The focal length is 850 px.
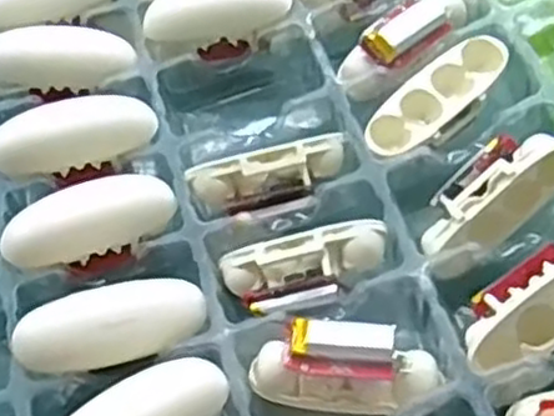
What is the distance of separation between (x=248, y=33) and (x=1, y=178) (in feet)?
0.408

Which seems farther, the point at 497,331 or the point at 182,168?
the point at 182,168

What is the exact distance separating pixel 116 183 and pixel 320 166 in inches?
3.18

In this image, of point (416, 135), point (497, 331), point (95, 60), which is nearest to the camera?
point (497, 331)

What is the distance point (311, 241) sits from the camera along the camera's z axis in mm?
308

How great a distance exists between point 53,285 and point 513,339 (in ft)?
0.539

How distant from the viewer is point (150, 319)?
29.0 centimetres

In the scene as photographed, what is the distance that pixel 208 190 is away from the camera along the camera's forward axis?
0.330 metres

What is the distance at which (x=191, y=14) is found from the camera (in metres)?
0.377

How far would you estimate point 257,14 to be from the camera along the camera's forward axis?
1.210 feet

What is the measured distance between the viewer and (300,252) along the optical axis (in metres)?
0.311

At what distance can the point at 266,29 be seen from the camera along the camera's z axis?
0.371 m

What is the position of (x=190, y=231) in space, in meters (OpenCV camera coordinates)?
(-0.033, 0.009, 0.316)

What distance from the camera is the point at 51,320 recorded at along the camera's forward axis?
0.288 metres

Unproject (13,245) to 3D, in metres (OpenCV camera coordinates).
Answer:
(-0.097, 0.014, 0.307)

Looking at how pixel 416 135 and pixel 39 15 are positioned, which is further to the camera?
pixel 39 15

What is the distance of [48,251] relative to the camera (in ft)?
1.024

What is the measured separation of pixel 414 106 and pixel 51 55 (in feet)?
0.519

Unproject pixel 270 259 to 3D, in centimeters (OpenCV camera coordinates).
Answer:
(-0.3, 1.9, 31.4)

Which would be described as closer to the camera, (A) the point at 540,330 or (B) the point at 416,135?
(A) the point at 540,330

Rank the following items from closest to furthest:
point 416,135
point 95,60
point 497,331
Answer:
point 497,331 < point 416,135 < point 95,60

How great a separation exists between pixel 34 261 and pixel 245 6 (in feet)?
0.474

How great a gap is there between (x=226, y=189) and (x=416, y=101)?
0.271 ft
